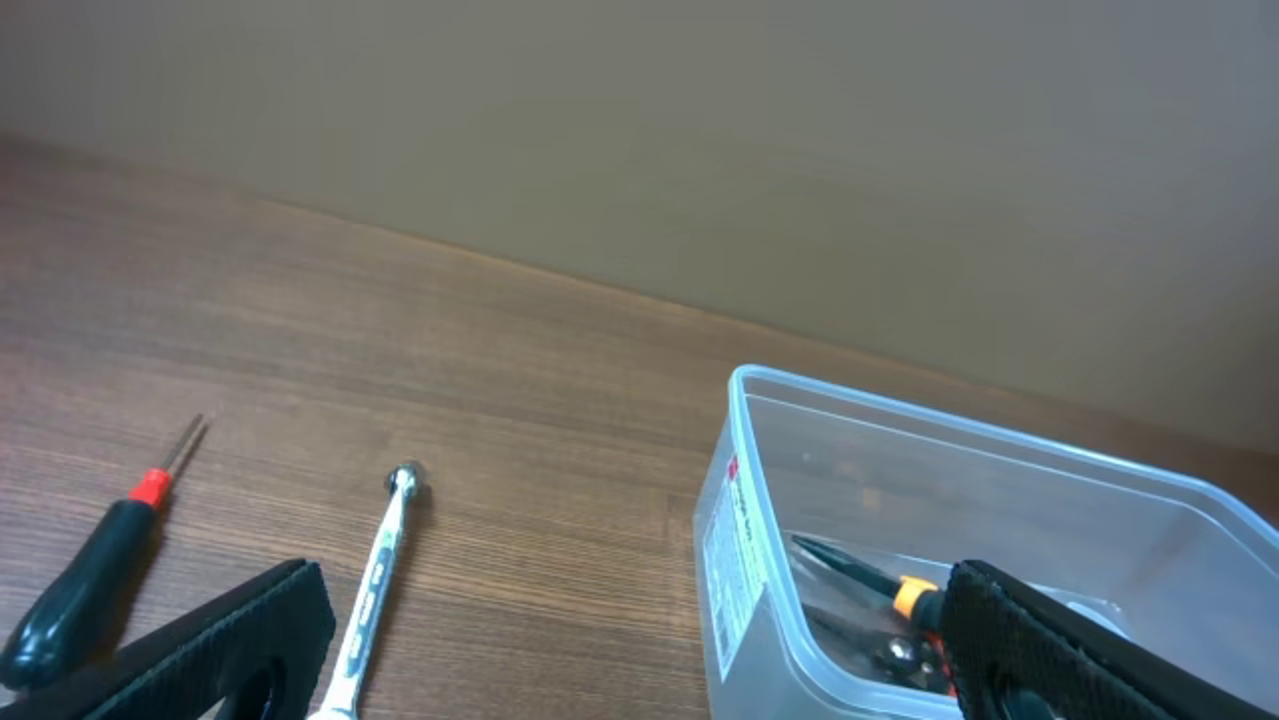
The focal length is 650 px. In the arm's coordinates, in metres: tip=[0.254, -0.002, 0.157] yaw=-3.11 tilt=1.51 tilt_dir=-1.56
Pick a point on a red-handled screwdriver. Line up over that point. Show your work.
Red-handled screwdriver: at (54, 639)
Spot straight below the gripper: below the picture
Offset right in the picture ≈ -0.153 m
Offset up in the picture ≈ 0.073 m
Picture right, in the arm's axes = (cos(yaw), sin(yaw)) = (cos(-3.11), sin(-3.11)) = (-1.000, -0.032)
Picture up, in the arm's axes = (-sin(yaw), cos(yaw)) = (0.032, -1.000)
Move = offset right · picture right + offset up · picture up = -0.153 · (-1.000, -0.032) + 0.073 · (0.032, -1.000) = (0.155, -0.068) m
Target = tip + move = (0.254, -0.002) + (0.155, -0.068) = (0.409, -0.070) m
Distance to move = √(0.155² + (-0.068)²) = 0.169 m
Lined up before moving (within 0.02 m)? 0.169 ≥ 0.02, so no
